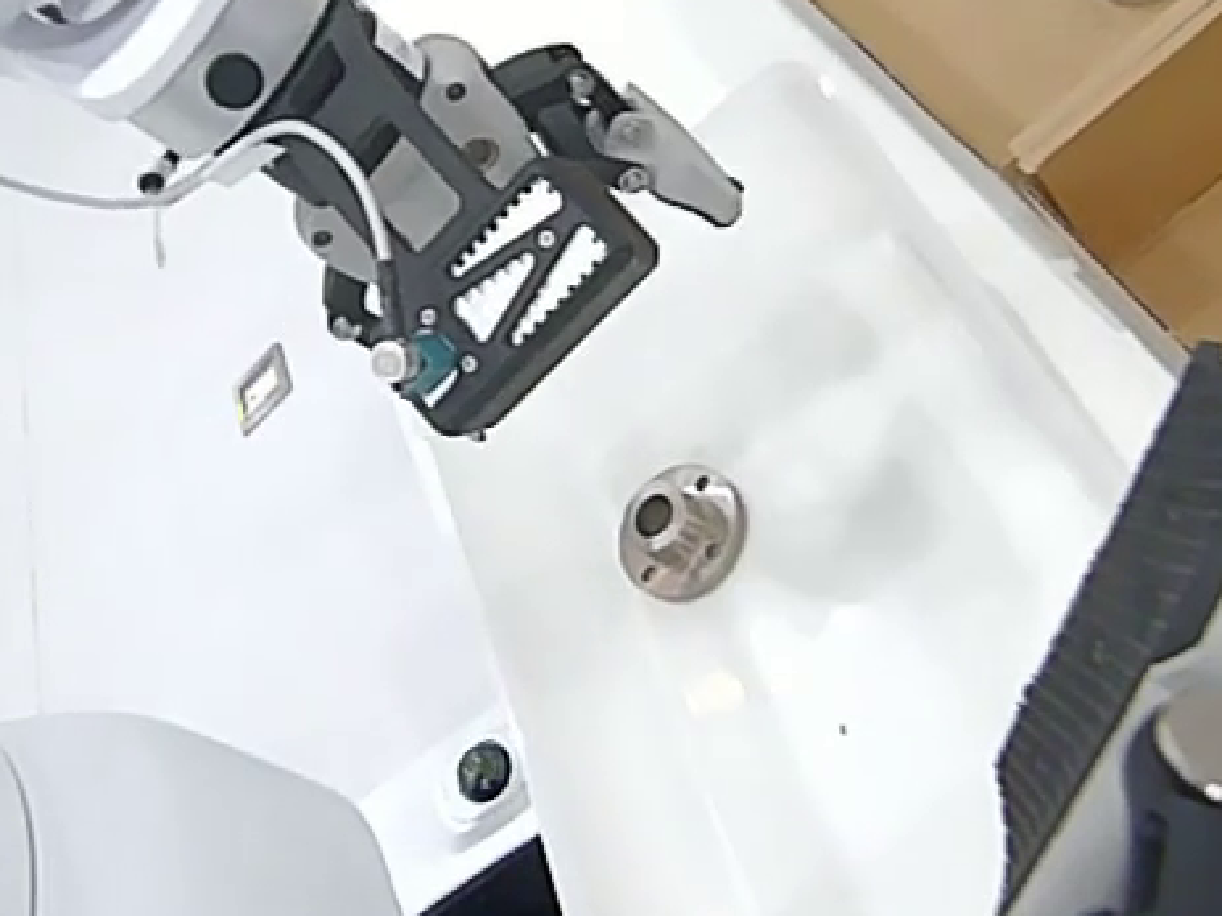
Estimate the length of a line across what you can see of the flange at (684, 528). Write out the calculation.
Actual size ≈ 5.3 cm
Edge pixels: (652, 594), (712, 474)
Size in pixels = sqrt((712 - 652)^2 + (594 - 474)^2) = 134 px
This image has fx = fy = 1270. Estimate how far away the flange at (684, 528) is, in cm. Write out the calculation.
Depth = focal length * actual size / size in pixels = 1270 * 5.3 / 134 = 50.2 cm
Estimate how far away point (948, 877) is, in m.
0.392
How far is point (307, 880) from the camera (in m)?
0.552
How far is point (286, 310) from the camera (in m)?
2.418
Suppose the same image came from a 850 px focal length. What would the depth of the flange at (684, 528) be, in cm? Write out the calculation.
Depth = focal length * actual size / size in pixels = 850 * 5.3 / 134 = 33.6 cm
